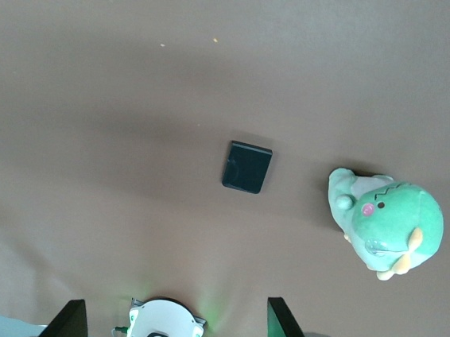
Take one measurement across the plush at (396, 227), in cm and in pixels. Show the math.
Physical size: about 15.5 cm
Opposite edges: (357, 176), (423, 262)
Size in the image = sqrt((423 - 357)^2 + (262 - 176)^2) = 108 px
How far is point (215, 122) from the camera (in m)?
0.526
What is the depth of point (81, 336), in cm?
14.4
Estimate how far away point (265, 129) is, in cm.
51.7
